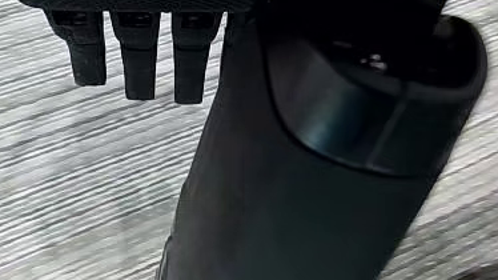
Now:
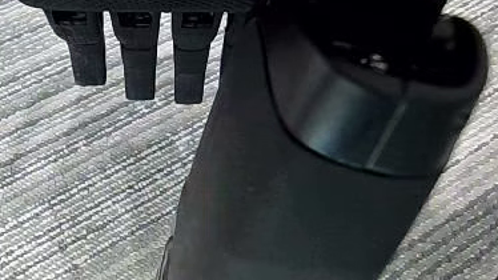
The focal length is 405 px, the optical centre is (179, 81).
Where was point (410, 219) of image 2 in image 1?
on the gripper
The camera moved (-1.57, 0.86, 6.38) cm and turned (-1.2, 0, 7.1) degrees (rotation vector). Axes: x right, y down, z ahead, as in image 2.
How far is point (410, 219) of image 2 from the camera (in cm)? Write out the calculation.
In image 1: it moves with the camera, so can't triangulate
Estimated depth ≈ 7.2 cm
